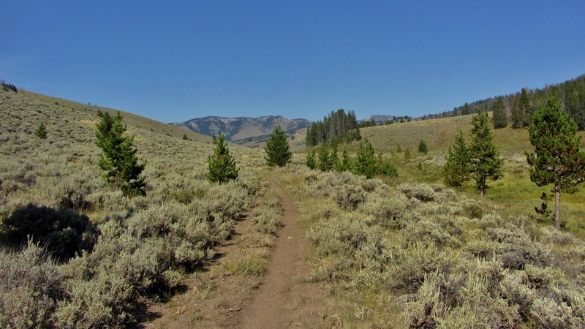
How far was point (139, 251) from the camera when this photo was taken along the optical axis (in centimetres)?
627

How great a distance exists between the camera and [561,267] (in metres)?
6.16

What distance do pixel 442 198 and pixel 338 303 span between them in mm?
14780

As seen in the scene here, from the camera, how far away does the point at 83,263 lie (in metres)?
5.58

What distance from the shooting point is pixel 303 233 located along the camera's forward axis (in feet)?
38.0

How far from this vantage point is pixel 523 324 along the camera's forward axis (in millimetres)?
4465

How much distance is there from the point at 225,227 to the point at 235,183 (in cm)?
868

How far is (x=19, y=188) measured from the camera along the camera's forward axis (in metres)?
11.5

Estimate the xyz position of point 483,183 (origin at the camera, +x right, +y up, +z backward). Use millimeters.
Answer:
(17312, -1754, -25828)

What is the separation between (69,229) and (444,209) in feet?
47.7

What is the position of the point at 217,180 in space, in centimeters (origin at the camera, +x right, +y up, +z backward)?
(-533, -117, -2030)

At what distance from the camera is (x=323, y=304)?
606 cm

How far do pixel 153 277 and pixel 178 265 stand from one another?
122cm

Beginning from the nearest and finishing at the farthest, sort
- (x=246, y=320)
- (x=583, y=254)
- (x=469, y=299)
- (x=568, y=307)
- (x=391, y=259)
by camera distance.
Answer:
(x=568, y=307), (x=469, y=299), (x=246, y=320), (x=391, y=259), (x=583, y=254)

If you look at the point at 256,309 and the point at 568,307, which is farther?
the point at 256,309

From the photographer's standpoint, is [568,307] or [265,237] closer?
[568,307]

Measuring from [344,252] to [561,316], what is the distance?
15.7 ft

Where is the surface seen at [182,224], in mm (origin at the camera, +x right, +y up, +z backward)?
(-3421, -1852, -8867)

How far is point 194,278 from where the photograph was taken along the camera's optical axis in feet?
23.3

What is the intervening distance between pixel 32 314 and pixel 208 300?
302 cm

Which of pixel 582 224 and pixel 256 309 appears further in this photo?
pixel 582 224

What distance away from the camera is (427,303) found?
4812 mm

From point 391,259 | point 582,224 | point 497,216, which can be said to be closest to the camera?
point 391,259
